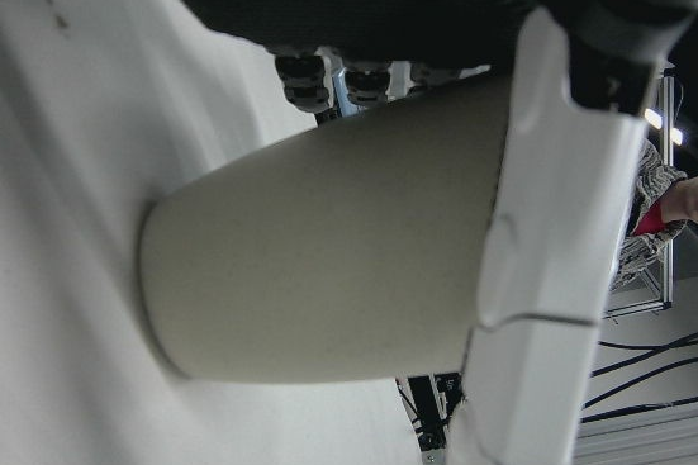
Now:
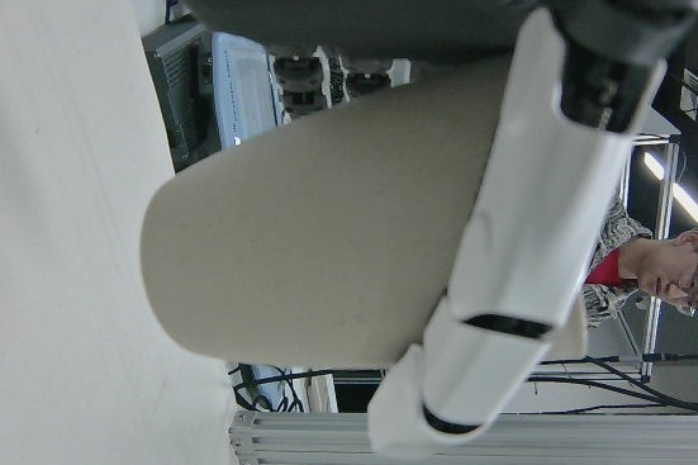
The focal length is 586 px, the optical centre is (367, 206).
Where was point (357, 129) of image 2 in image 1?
moved
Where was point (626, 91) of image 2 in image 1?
on the gripper
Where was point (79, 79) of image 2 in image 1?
hidden
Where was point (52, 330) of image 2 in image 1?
[360, 451]
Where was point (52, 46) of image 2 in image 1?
hidden
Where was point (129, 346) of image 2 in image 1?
[380, 433]
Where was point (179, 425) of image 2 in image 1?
out of view
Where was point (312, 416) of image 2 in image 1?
hidden
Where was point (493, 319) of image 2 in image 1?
on the gripper
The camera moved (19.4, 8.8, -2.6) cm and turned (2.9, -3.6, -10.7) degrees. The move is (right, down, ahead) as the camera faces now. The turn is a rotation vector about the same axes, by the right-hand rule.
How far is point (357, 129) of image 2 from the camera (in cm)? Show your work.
Match in image 1: it moved, so can't triangulate
Depth by eye ≈ 11.4 cm
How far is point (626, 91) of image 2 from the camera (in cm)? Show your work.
Match in image 1: it moves with the camera, so can't triangulate
Depth by eye ≈ 7.2 cm
